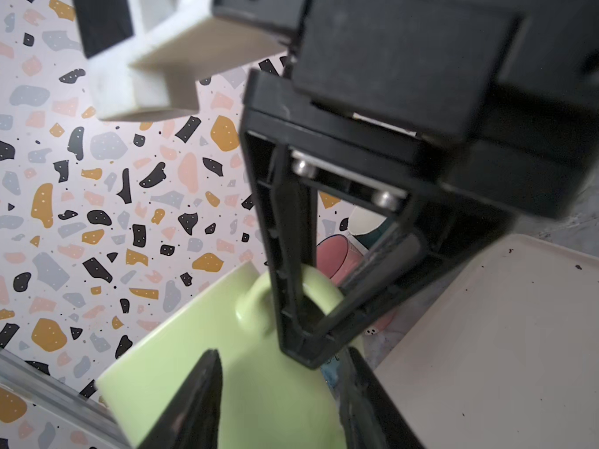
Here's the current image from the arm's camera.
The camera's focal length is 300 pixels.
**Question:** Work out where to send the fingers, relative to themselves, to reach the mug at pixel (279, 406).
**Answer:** Reaching the mug at pixel (279, 406) means the fingers travel 0.0 inches right, 1.1 inches down and 0.2 inches forward.

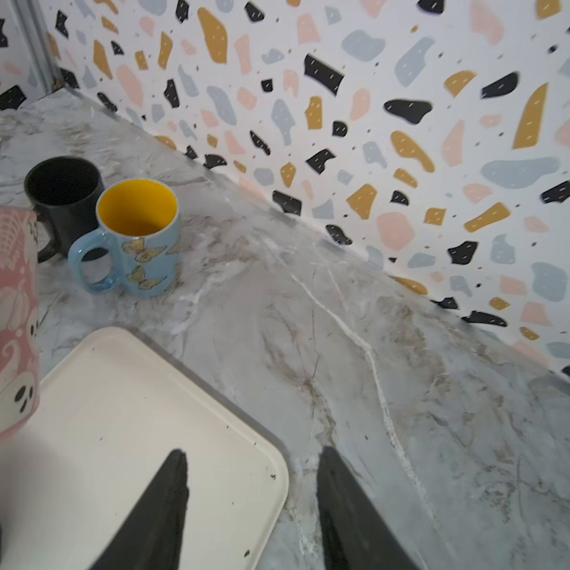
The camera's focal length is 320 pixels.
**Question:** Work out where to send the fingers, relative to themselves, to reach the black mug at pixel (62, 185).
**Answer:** Reaching the black mug at pixel (62, 185) means the fingers travel 9.4 inches left, 0.2 inches up and 14.2 inches forward.

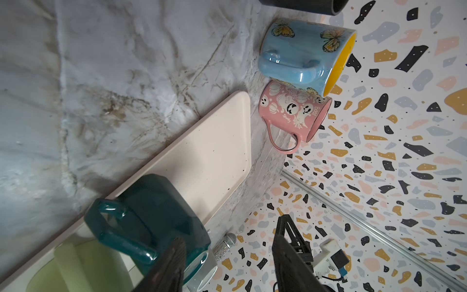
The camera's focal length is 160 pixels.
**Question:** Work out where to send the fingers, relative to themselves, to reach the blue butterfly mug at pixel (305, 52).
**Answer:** Reaching the blue butterfly mug at pixel (305, 52) means the fingers travel 4.1 inches right, 4.0 inches up and 7.6 inches forward.

